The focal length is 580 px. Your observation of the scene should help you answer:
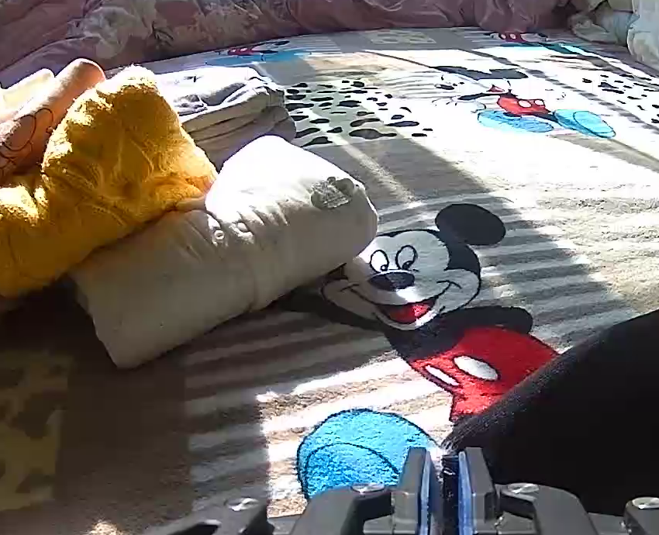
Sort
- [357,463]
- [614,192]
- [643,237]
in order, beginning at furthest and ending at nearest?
1. [614,192]
2. [643,237]
3. [357,463]

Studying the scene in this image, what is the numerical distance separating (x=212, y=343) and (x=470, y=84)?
0.640 meters

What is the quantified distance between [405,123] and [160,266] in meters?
0.425

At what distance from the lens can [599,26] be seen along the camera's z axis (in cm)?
120.4

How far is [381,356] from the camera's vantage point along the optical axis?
33.4cm

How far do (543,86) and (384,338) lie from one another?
65.6 cm

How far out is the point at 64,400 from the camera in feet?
1.036

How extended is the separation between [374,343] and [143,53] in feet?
3.367

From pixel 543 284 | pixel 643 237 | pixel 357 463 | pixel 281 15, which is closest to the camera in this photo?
pixel 357 463

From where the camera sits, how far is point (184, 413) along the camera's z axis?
0.302m

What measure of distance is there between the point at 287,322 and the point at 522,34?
111.1 centimetres

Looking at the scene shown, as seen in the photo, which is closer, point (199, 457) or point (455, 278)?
point (199, 457)

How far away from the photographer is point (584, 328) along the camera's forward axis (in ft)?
1.120

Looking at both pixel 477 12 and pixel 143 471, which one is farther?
pixel 477 12

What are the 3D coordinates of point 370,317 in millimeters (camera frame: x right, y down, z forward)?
(26, 31, 364)

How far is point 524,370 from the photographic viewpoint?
31.4 cm

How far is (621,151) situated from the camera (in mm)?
597

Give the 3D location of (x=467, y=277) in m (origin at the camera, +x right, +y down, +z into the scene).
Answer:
(0.095, 0.006, 0.393)

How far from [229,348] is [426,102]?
20.62 inches

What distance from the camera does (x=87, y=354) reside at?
0.349 metres

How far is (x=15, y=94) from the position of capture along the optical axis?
0.384 meters

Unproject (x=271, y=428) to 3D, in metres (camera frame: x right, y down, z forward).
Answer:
(-0.032, 0.082, 0.292)

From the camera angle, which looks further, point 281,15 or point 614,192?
point 281,15
